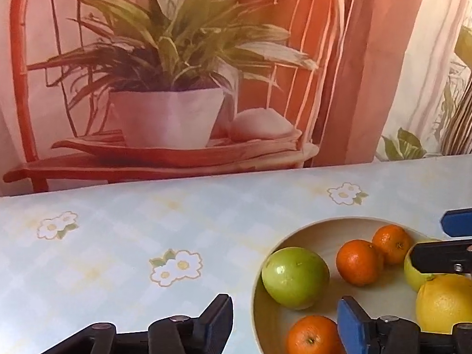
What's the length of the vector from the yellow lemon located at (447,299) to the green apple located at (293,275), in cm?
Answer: Taking depth into account, the yellow lemon located at (447,299) and the green apple located at (293,275) are 11.1 centimeters apart.
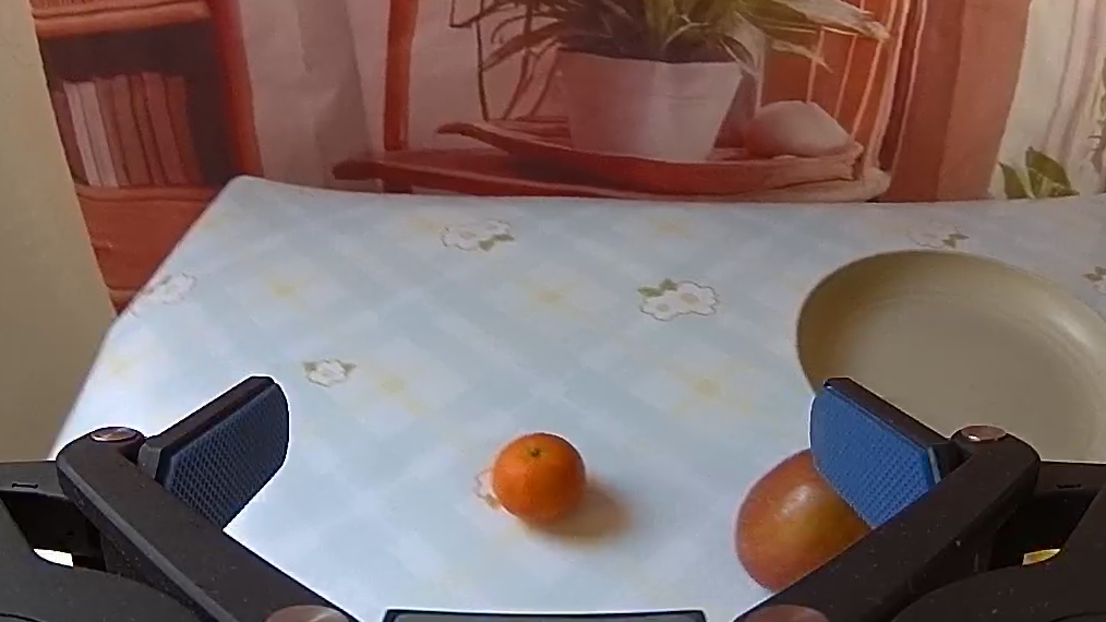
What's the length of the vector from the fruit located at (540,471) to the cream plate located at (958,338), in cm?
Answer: Taking depth into account, the fruit located at (540,471) and the cream plate located at (958,338) are 25.2 centimeters apart.
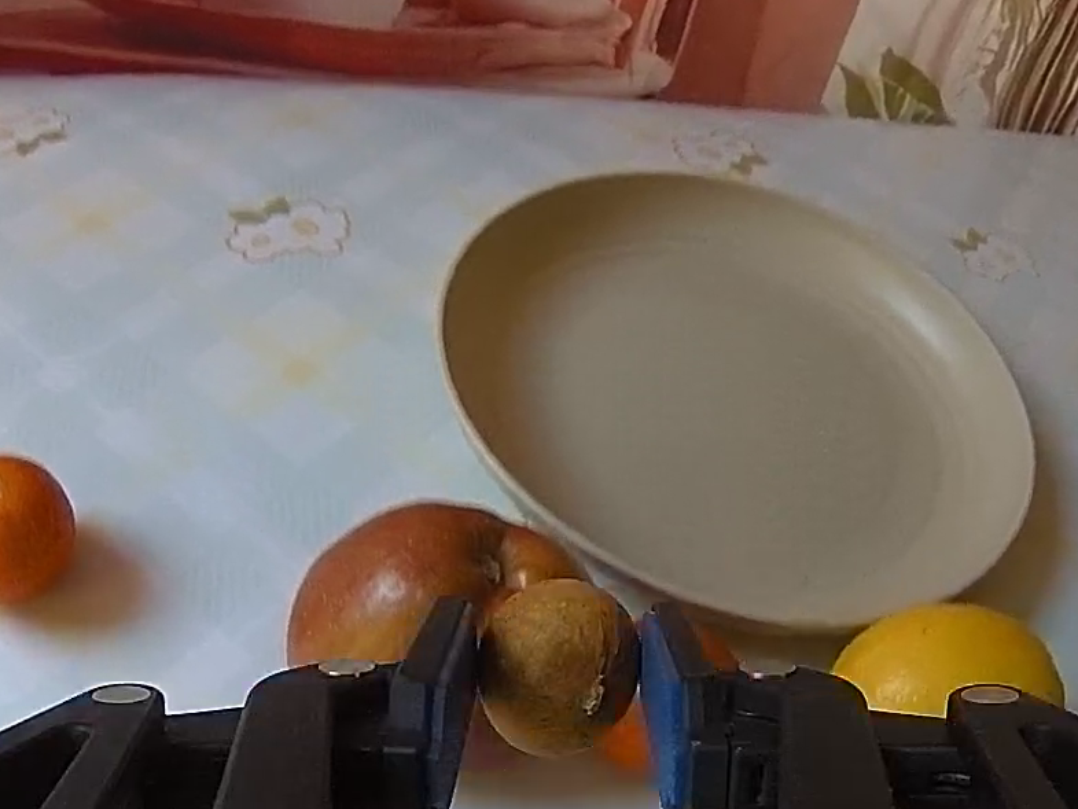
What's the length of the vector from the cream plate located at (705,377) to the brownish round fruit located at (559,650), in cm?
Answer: Taking depth into account, the cream plate located at (705,377) and the brownish round fruit located at (559,650) are 21.1 centimeters apart.
